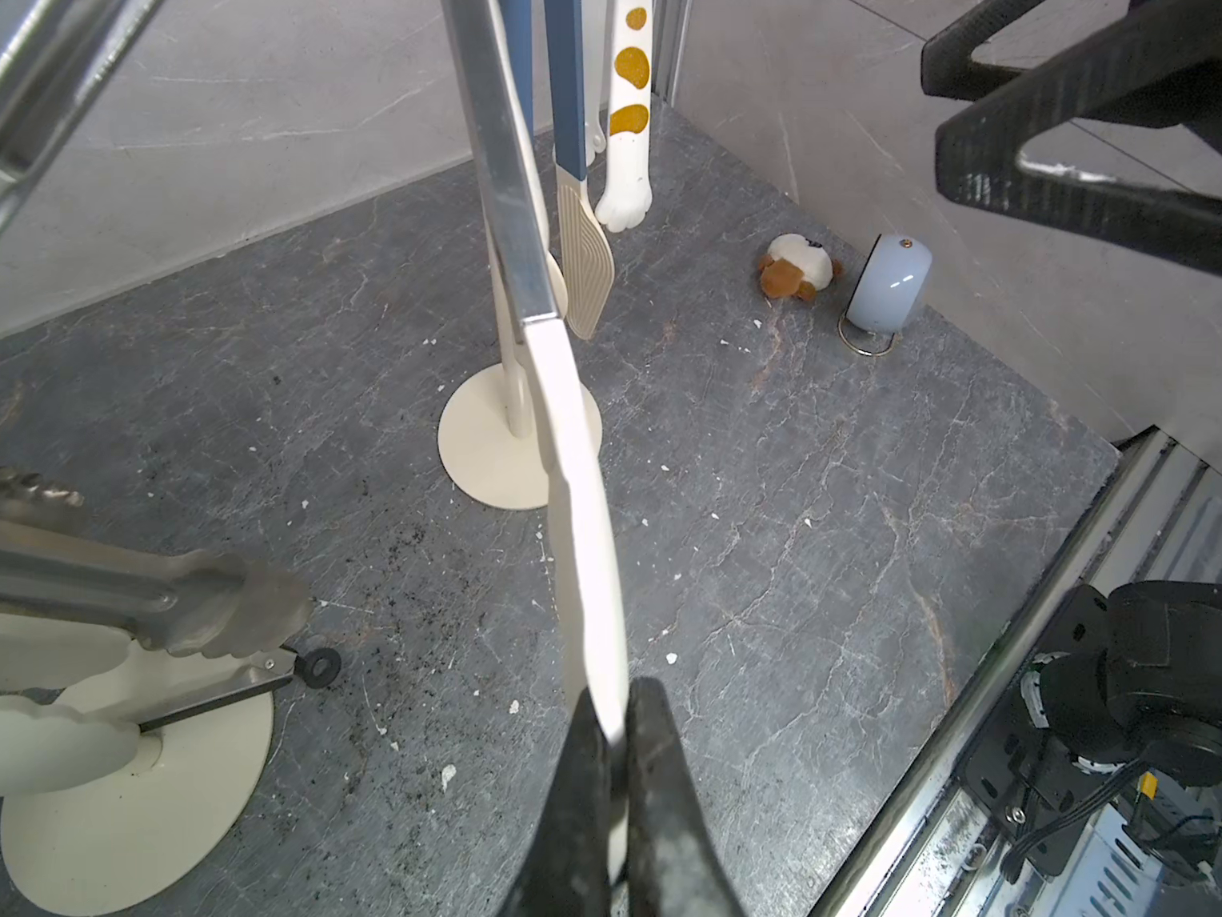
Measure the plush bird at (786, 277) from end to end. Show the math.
Physical span ≈ 7.9 cm
Edge pixels: (767, 297), (819, 245)
Apparent span = √((819 − 767)² + (297 − 245)²) = 74 px
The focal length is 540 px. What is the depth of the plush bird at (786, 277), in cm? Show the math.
Distance = focal length × physical span / apparent span = 540 × 7.9 / 74 = 57.6 cm
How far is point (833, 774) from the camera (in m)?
0.36
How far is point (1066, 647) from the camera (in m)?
0.40
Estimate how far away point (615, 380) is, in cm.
50.9
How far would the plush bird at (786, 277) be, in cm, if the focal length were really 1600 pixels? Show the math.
Distance = focal length × physical span / apparent span = 1600 × 7.9 / 74 = 170.8 cm
